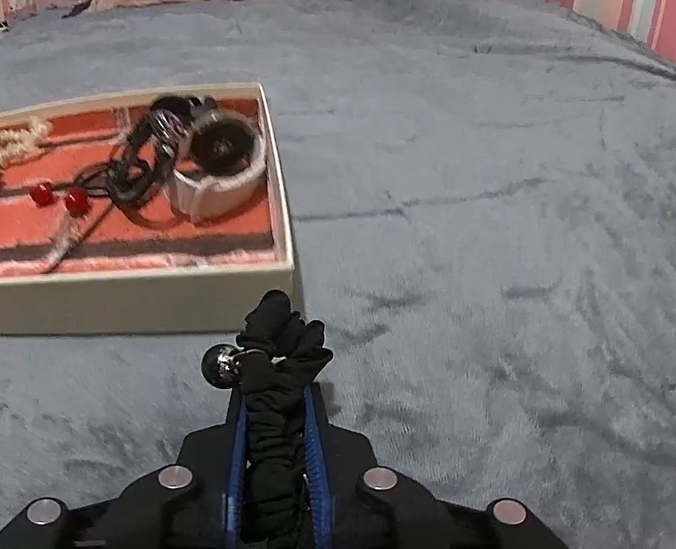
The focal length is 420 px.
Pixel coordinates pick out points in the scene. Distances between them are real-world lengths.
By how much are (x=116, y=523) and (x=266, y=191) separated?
21.7cm

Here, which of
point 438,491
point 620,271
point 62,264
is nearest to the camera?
point 438,491

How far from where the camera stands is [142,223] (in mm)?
218

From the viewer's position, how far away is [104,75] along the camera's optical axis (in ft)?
1.484

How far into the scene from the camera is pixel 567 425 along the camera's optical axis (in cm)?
15.0

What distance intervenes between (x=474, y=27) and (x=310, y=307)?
0.760 meters

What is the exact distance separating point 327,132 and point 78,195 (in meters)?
0.205

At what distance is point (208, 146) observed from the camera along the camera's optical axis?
9.93 inches

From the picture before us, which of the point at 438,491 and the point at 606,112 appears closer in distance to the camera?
the point at 438,491

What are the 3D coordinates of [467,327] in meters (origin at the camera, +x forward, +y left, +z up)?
(0.187, -0.060, -0.024)

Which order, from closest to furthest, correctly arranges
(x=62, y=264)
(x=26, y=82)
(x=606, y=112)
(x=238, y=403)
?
(x=238, y=403)
(x=62, y=264)
(x=606, y=112)
(x=26, y=82)

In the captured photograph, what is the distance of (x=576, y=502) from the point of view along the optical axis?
125mm

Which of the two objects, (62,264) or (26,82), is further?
(26,82)

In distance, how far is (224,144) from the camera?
25.6cm

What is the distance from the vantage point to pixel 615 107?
38.7cm

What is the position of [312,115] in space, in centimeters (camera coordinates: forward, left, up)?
(37.0, 2.0, 14.5)

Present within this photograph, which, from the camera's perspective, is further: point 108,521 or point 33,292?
point 33,292

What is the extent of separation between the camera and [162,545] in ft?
0.172

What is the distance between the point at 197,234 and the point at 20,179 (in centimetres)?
17.1

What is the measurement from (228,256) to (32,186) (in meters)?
0.173

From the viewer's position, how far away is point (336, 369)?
165mm

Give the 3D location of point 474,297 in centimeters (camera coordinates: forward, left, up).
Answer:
(20.3, -6.8, -1.1)

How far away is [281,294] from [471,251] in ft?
0.454
